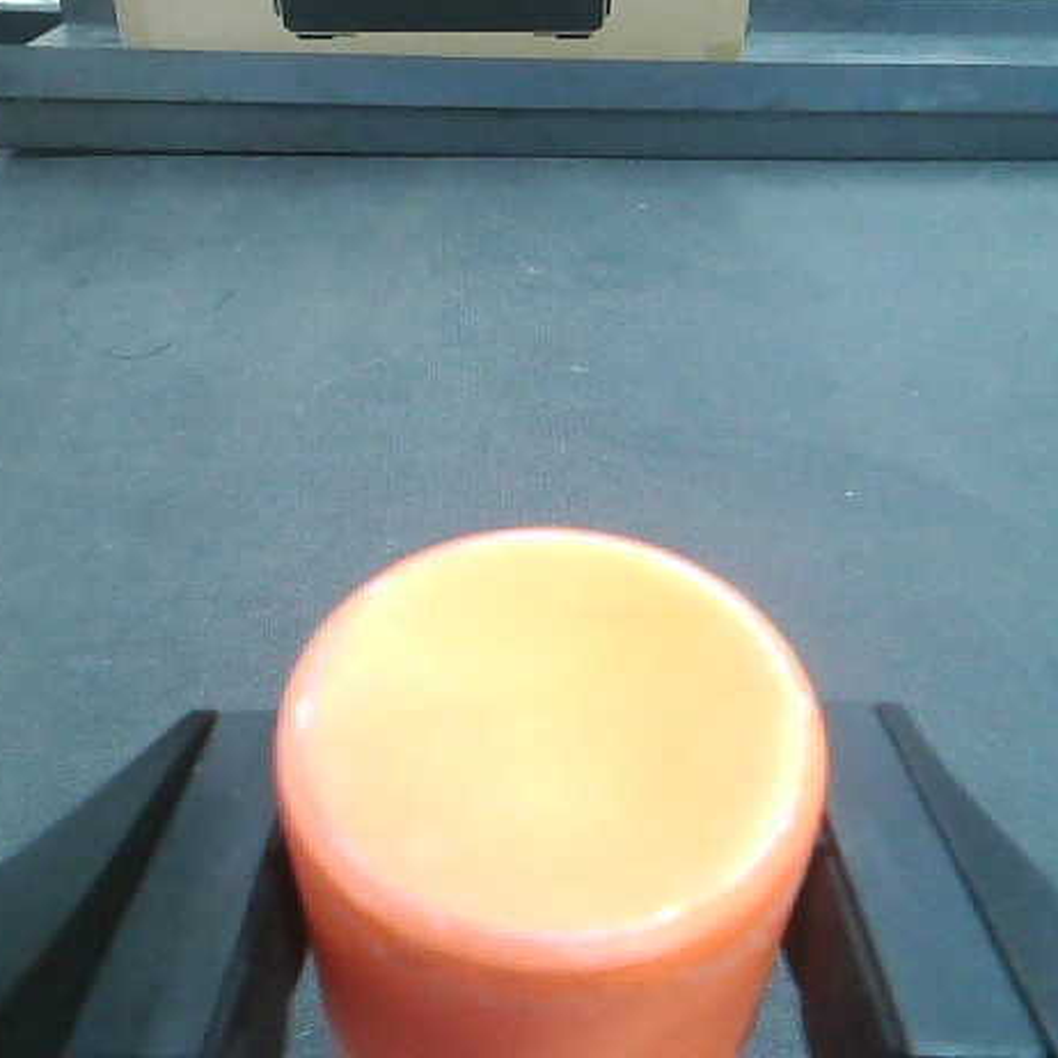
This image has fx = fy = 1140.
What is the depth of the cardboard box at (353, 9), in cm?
83.6
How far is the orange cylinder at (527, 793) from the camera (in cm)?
9.2
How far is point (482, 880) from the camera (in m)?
0.08
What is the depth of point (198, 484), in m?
0.58
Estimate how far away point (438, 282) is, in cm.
73.8
